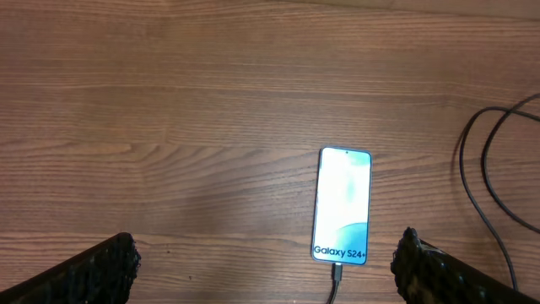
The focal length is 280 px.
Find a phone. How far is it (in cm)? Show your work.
Location: (343, 182)
Edge pixels: (338, 262), (348, 149)
Size in pixels = sqrt((348 - 338)^2 + (262 - 149)^2) = 113 px
Actual size ≈ 15.8 cm
Distance from the camera = focal length * actual size / size in pixels = 280 * 15.8 / 113 = 39.2 cm
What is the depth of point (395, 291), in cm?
37.2
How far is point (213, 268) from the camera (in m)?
0.362
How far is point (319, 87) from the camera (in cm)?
43.0
